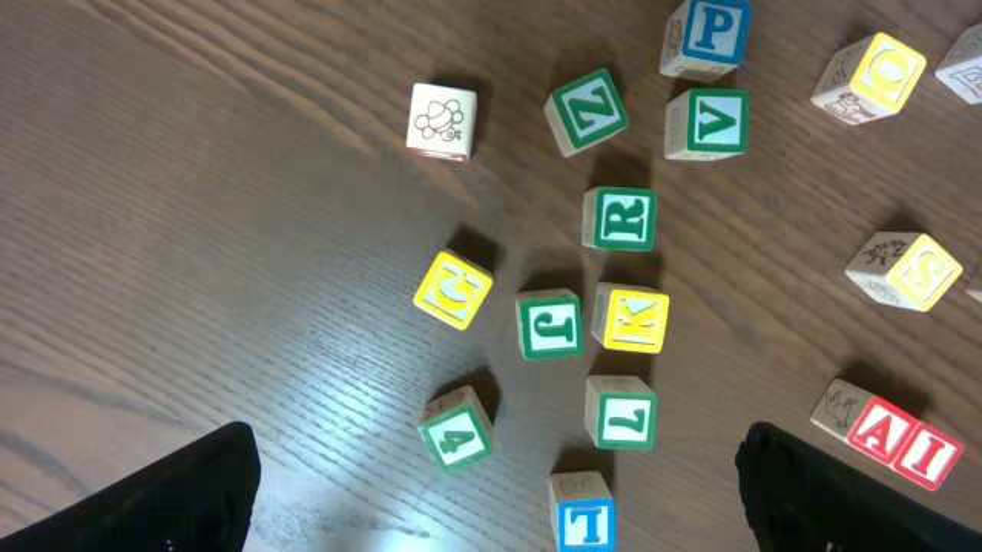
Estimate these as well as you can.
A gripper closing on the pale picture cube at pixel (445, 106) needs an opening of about 3.1 centimetres.
